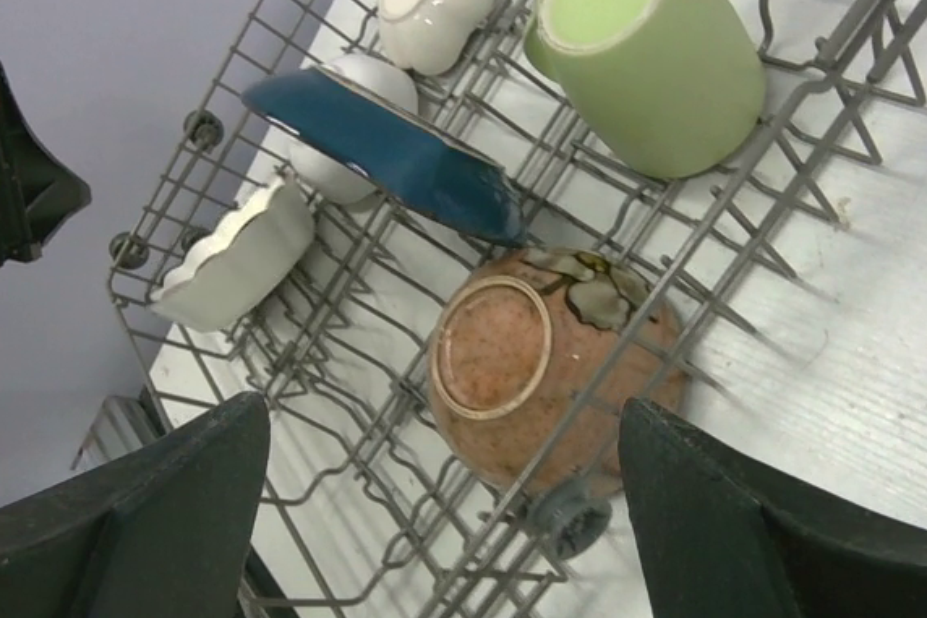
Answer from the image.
Operator: If you stood where the camera is, facing the same way, which way, right or left, would you turn your head to look straight at the light green mug? Answer in JSON.
Robot: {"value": "right"}
Operator: Sweeping sideways from the photo's centre, which direction gets you to the light green mug before you hit the edge, left or right? Answer in JSON.
Robot: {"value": "right"}
